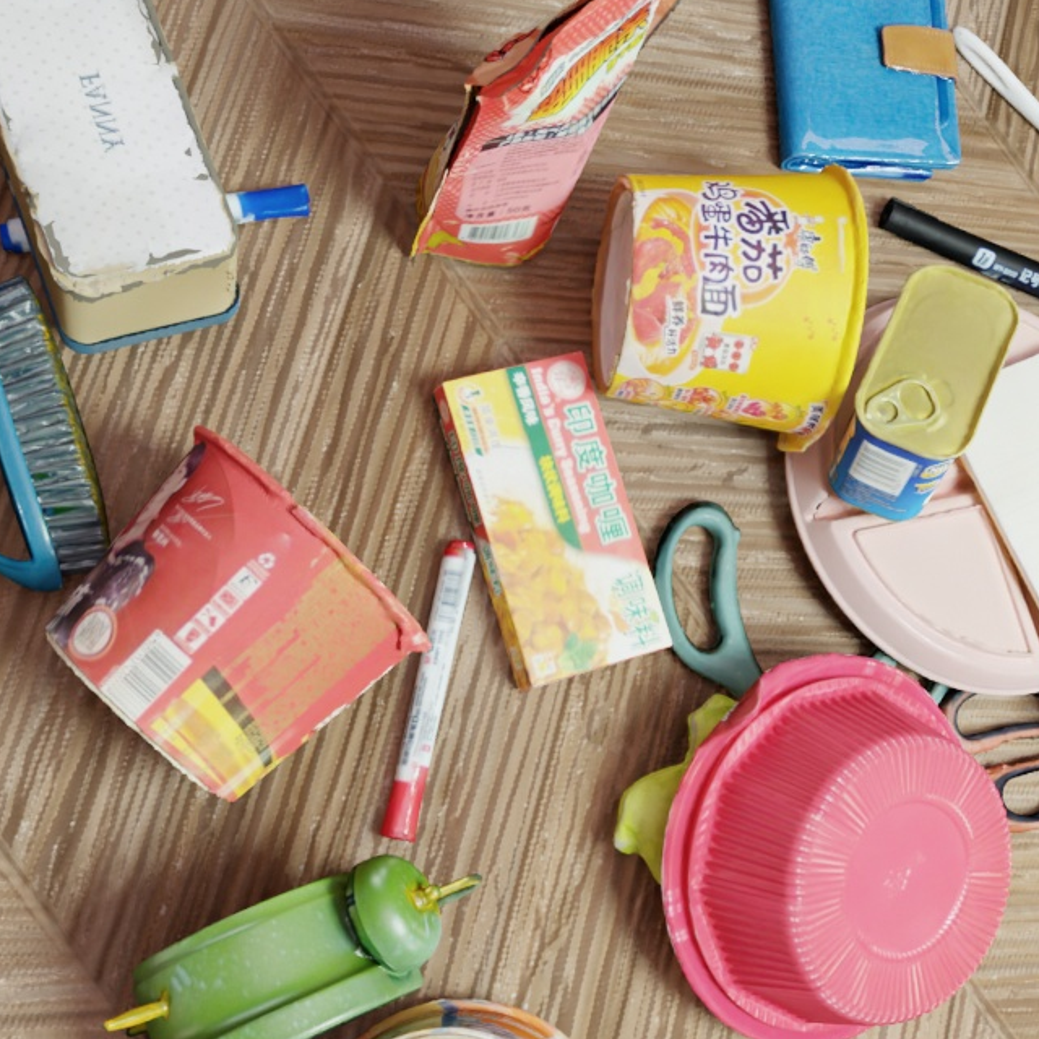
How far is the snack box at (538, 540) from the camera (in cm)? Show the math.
Edges: (506, 367), (596, 669)
Physical size across the line of sight ≈ 15.6 cm
Apparent size = √((596 - 506)² + (669 - 367)²) = 315 px
Focal length ≈ 1490 px
Depth = focal length × physical size / apparent size = 1490 × 15.6 / 315 = 73.8 cm
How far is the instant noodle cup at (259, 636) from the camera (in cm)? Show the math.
Edges: (195, 427), (419, 651)
Physical size across the line of sight ≈ 13.5 cm
Apparent size = √((419 - 195)² + (651 - 427)²) = 317 px
Depth = focal length × physical size / apparent size = 1490 × 13.5 / 317 = 63.5 cm
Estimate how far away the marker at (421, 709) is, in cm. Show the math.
Edges: (461, 540), (397, 840)
Physical size across the line of sight ≈ 14.6 cm
Apparent size = √((461 - 397)² + (840 - 540)²) = 307 px
Depth = focal length × physical size / apparent size = 1490 × 14.6 / 307 = 70.9 cm
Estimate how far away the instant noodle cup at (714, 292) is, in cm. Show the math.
Edges: (784, 172), (784, 450)
Physical size across the line of sight ≈ 13.7 cm
Apparent size = 450 - 172 = 278 px
Depth = focal length × physical size / apparent size = 1490 × 13.7 / 278 = 73.4 cm
